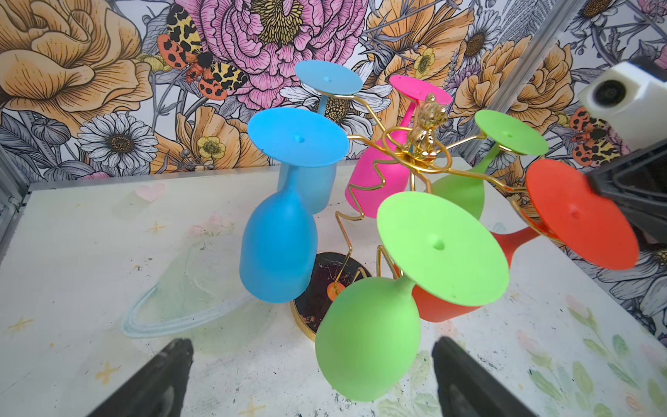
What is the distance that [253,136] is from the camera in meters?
0.176

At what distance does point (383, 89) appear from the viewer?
25.90 inches

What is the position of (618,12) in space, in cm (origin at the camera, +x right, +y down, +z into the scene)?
(62.9, -40.6, 63.0)

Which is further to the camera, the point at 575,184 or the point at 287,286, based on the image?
the point at 287,286

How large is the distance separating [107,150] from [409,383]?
0.665m

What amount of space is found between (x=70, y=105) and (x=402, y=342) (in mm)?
603

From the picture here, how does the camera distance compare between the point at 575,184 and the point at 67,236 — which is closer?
the point at 575,184

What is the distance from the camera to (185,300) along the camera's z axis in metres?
0.383

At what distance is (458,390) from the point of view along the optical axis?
9.0 centimetres

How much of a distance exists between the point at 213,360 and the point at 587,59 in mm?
1001

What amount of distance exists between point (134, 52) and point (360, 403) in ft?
2.003

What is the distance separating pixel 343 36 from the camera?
1.738 feet

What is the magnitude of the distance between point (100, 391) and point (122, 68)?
447 millimetres

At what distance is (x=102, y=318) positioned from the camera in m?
0.337

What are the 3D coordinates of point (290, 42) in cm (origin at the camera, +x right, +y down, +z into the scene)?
(-8.5, -29.9, 49.4)

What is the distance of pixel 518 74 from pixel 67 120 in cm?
108.9

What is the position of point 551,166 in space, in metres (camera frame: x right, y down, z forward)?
(0.150, -0.027, 0.194)

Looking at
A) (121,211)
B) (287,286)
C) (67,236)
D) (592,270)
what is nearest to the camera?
(287,286)

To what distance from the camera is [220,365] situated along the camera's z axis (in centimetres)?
34.3

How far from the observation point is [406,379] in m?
0.398

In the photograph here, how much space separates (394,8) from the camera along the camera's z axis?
0.535 m

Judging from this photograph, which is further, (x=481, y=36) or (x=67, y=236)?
(x=481, y=36)

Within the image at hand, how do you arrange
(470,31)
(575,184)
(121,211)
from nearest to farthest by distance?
1. (575,184)
2. (121,211)
3. (470,31)
